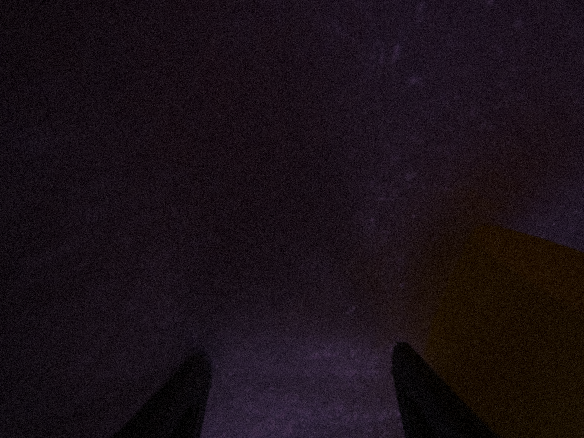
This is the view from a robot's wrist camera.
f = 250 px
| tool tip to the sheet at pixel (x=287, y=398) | 0.027m |
